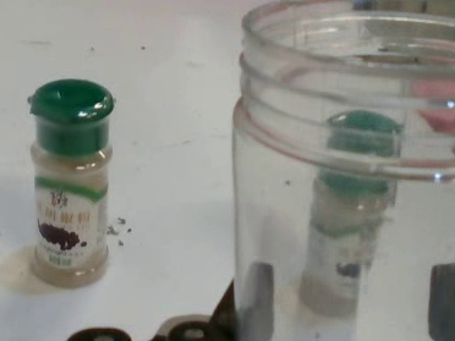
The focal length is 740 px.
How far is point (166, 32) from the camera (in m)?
0.660
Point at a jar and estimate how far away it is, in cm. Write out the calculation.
Position in the image: (71, 109)
Endpoints: (34, 183), (107, 183)
Size in pixels = 107 − 34 = 73 px
Actual size ≈ 3.4 cm
Distance from the camera = focal length × actual size ÷ size in pixels = 740 × 3.4 ÷ 73 = 34.5 cm
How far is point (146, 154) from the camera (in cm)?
48.9
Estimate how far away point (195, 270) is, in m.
0.396
